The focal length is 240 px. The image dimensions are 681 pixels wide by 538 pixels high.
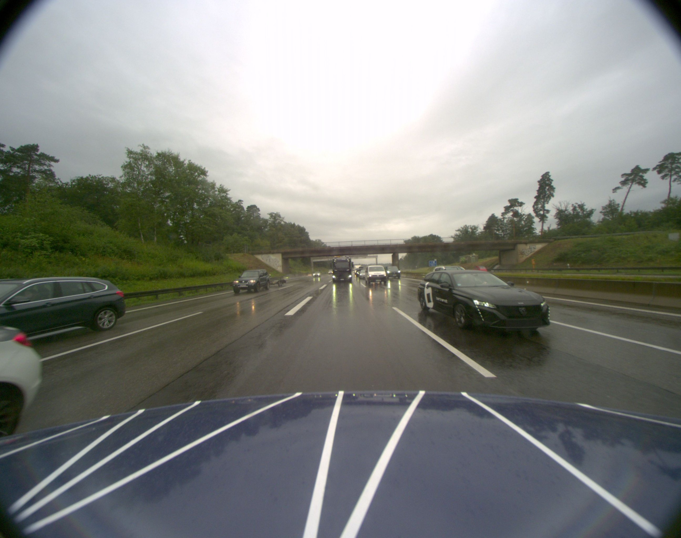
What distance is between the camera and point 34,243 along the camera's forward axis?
43.1ft

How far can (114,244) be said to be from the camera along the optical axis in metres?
19.2

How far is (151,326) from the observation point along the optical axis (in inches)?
316

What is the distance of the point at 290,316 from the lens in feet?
29.1

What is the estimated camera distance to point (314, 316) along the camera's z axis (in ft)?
28.4

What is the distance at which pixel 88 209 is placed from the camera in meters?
56.2

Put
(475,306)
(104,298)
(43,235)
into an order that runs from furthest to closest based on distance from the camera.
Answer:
(43,235), (104,298), (475,306)

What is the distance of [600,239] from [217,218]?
188 ft

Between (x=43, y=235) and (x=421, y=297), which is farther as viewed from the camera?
(x=43, y=235)

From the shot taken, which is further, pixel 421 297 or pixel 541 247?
pixel 541 247

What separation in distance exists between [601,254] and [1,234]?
5996 centimetres

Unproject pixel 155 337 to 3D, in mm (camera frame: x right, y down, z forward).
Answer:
(-4908, 1726, 6303)

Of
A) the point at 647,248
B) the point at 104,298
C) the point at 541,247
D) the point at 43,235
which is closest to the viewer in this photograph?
the point at 104,298

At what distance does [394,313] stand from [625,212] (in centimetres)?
9554

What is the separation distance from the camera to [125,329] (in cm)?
760

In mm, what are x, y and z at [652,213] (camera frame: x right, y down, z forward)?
(64751, -12131, 49834)

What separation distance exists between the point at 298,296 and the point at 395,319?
355 inches

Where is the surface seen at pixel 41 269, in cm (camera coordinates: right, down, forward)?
(-1551, -11, 1233)

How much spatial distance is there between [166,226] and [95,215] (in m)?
50.8

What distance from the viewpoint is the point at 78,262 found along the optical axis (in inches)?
589

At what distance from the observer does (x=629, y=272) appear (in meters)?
28.1

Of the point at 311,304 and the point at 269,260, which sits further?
the point at 269,260

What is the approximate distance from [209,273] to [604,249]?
5313 cm
